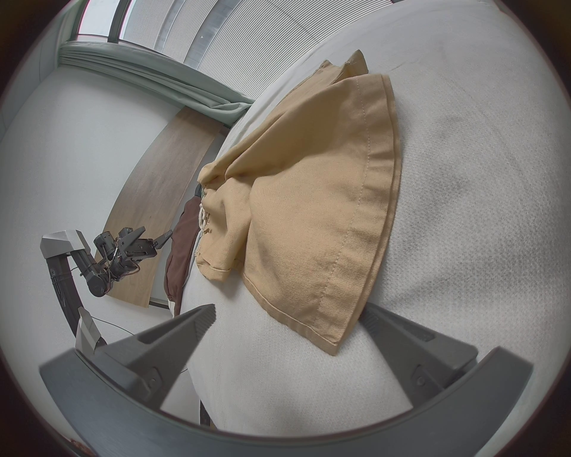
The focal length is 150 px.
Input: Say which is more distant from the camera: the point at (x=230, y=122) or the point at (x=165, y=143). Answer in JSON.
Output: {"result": "point at (x=230, y=122)"}
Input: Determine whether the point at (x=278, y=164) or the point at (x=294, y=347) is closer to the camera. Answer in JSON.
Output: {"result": "point at (x=294, y=347)"}
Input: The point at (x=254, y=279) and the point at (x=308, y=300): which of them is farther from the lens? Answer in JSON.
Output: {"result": "point at (x=254, y=279)"}
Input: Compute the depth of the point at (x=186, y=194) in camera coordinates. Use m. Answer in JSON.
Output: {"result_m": 0.909}
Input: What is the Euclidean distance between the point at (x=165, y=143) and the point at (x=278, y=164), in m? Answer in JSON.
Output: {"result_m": 1.193}
